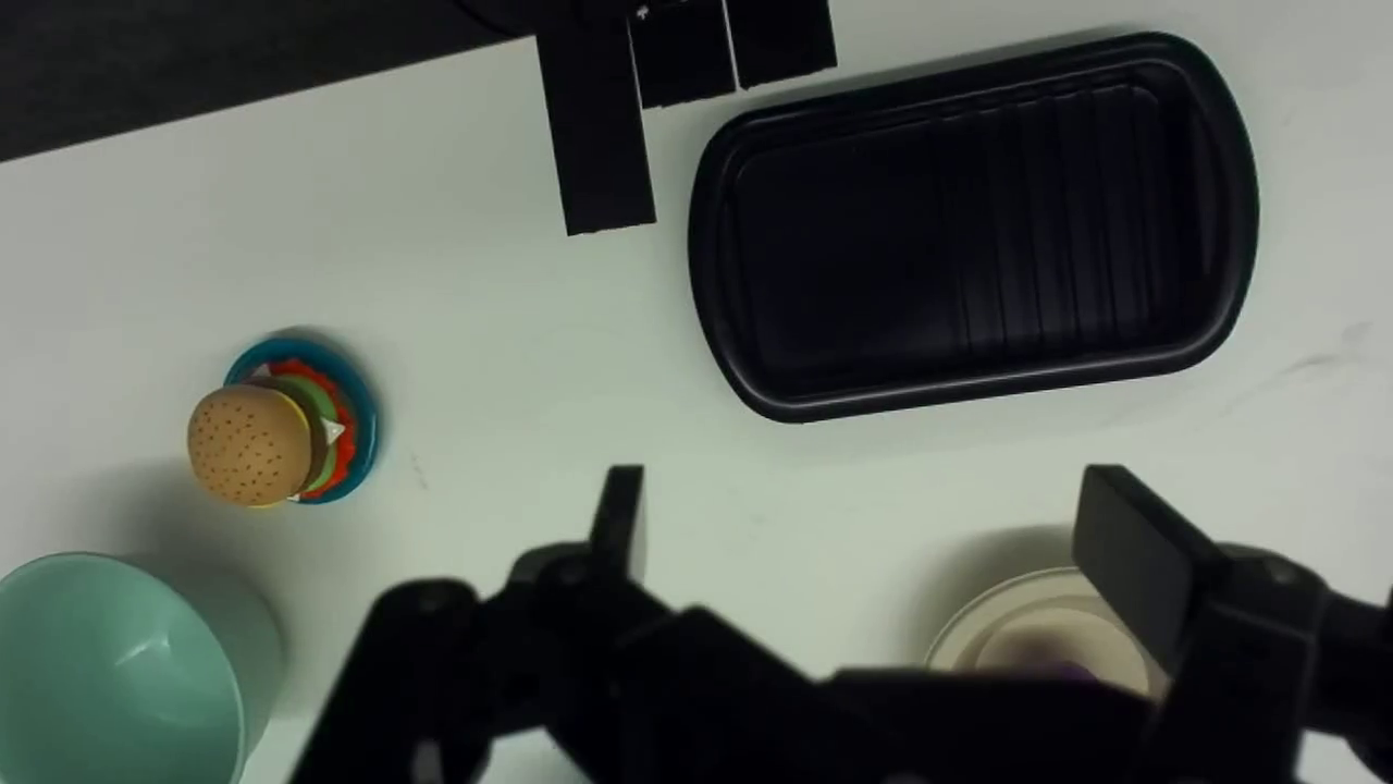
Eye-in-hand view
What's the camera's distance to the blue saucer located at (361, 418)?
Answer:
Roughly 17.9 in.
The black tray located at (837, 272): how wide?
Answer:
Roughly 6.2 in.
length the black tray located at (837, 272) please
Answer:
Roughly 10.3 in.
